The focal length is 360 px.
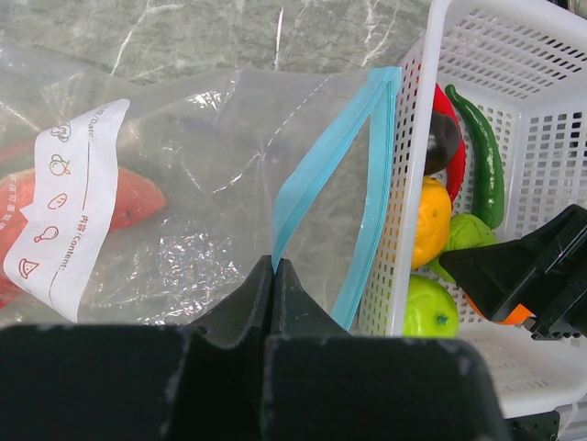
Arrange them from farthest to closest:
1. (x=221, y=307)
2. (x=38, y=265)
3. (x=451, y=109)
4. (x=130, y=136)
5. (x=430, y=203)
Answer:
(x=451, y=109) > (x=430, y=203) > (x=130, y=136) > (x=38, y=265) > (x=221, y=307)

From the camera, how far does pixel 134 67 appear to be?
0.283 metres

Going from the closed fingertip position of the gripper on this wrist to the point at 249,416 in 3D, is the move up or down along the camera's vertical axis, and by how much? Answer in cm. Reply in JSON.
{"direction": "down", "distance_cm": 1.9}

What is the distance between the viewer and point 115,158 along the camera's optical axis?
0.799ft

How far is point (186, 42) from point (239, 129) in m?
0.081

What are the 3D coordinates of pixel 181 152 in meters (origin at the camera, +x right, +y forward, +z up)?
(-0.092, 0.298, 0.059)

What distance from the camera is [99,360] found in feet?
0.104

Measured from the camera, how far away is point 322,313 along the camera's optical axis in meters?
0.088

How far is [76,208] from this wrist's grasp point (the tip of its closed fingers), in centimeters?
16.5

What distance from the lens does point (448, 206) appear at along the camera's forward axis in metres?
0.323

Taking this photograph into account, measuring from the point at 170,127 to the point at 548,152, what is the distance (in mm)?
411

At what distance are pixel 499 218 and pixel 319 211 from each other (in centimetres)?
20.4

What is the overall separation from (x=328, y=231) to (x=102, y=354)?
0.329 metres

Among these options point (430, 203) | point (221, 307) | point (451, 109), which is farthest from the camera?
point (451, 109)

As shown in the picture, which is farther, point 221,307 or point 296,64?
point 296,64

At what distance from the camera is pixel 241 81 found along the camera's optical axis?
12.32 inches

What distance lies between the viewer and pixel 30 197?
0.773ft

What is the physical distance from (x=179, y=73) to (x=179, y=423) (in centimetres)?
30.8

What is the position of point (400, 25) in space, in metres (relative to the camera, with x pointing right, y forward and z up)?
(0.112, 0.368, 0.204)

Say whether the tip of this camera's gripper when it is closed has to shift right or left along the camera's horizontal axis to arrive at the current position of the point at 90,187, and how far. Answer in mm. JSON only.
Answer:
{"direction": "left", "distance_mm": 130}

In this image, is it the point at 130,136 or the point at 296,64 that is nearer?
the point at 130,136

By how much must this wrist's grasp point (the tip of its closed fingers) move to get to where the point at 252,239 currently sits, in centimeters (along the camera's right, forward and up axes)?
(-3.0, 17.4, 0.3)

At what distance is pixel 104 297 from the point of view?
0.283 metres

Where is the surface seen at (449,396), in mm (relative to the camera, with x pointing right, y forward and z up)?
(13, 30, -15)

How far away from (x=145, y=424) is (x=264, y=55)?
335 mm

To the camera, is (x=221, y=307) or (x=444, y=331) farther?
(x=444, y=331)

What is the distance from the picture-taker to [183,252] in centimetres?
30.5
